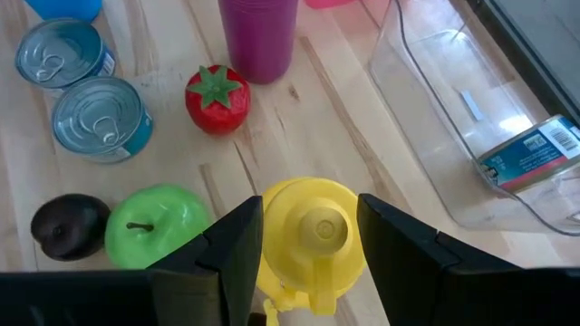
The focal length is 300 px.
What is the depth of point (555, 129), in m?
0.248
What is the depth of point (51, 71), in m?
0.300
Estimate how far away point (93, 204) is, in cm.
25.6
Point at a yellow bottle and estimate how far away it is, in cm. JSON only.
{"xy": [312, 233], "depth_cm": 11.0}
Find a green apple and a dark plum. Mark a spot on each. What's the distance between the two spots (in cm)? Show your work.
Green apple: pixel (149, 237), depth ≈ 21.8 cm
Dark plum: pixel (67, 225), depth ≈ 23.8 cm
Difference across the image ≈ 7.7 cm
Depth difference = 23.8 - 21.8 = 2.0 cm
Distance = sqrt(difference across the image^2 + depth difference^2) = sqrt(7.7^2 + 2.0^2) = 8.0 cm
